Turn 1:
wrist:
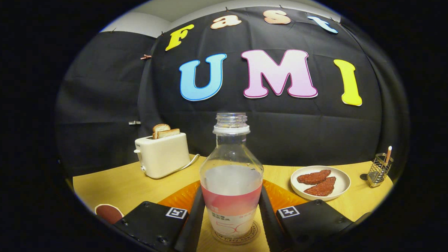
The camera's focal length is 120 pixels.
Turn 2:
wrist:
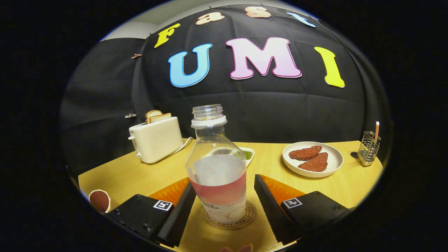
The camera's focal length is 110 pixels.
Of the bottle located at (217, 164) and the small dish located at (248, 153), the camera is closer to the bottle.
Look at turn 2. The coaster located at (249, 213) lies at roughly 0.129 meters from the camera.
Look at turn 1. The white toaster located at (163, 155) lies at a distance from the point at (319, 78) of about 0.748 meters.
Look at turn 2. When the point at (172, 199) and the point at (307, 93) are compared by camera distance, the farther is the point at (307, 93).
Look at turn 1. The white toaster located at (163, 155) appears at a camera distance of 0.397 meters.
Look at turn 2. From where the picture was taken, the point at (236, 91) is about 0.505 meters away.
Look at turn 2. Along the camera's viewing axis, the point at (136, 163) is 0.361 meters out.
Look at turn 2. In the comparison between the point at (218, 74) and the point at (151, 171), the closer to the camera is the point at (151, 171).
